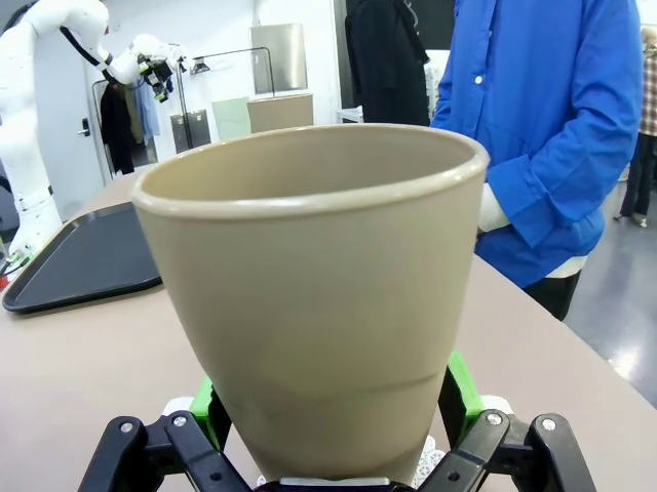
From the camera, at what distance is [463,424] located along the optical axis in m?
0.095

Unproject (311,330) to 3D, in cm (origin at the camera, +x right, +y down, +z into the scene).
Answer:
(-0.3, 1.2, 6.3)

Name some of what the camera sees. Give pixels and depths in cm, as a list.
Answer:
- cup (313, 297): 5.9 cm

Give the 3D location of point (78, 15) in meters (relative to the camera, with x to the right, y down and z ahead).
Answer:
(-0.672, -0.645, 0.667)

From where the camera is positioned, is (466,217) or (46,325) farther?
(46,325)

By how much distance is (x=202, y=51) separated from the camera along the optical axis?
134.38 inches

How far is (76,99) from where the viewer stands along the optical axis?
3196mm

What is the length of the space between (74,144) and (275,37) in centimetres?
257.8

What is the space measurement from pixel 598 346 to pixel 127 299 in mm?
1888

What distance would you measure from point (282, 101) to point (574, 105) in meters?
0.413

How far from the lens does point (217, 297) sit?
0.062 meters

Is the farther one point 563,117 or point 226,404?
point 563,117

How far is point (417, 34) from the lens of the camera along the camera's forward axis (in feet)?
6.461

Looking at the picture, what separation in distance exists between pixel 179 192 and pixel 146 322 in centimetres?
24.9

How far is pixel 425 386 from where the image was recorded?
8.2 cm

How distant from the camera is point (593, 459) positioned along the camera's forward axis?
14.3 cm

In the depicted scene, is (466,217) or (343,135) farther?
(343,135)

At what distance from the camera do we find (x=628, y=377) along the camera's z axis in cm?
120.9
